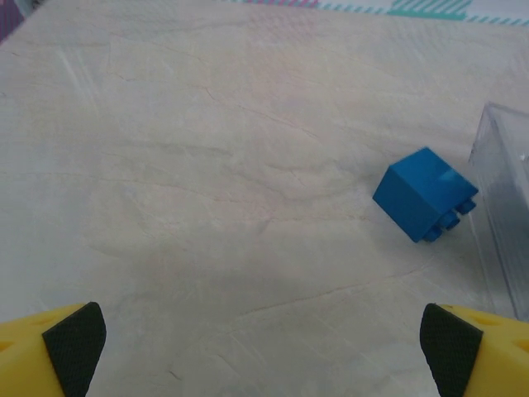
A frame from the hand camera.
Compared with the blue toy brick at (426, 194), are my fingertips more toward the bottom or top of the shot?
Bottom

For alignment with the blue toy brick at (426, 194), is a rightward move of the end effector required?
Yep

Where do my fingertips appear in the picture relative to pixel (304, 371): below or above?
Above

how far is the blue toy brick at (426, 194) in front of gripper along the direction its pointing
8.6 cm

